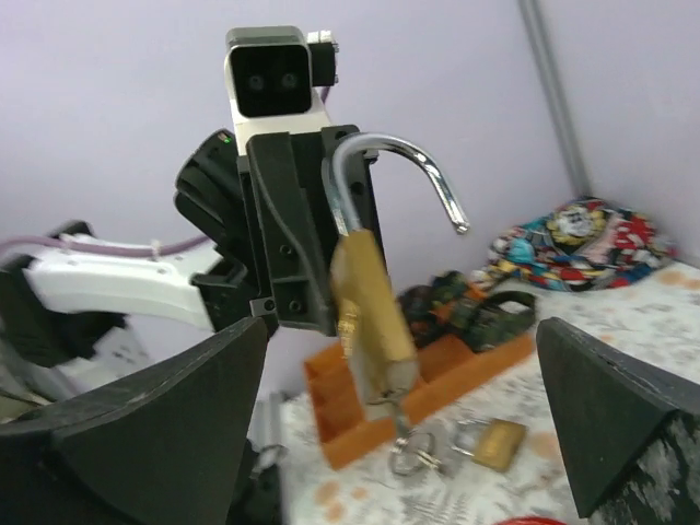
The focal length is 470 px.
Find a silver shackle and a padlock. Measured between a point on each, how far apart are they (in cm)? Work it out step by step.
Silver shackle: pixel (357, 142), depth ≈ 24.8 cm
Padlock: pixel (486, 440), depth ≈ 59.4 cm
Offset across the image ≈ 31.0 cm
Depth offset = 59.4 - 24.8 = 34.6 cm
Total distance = sqrt(offset across the image^2 + depth offset^2) = sqrt(31.0^2 + 34.6^2) = 46.5 cm
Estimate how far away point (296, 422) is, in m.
0.818
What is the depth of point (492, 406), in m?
0.660
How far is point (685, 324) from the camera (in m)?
0.644
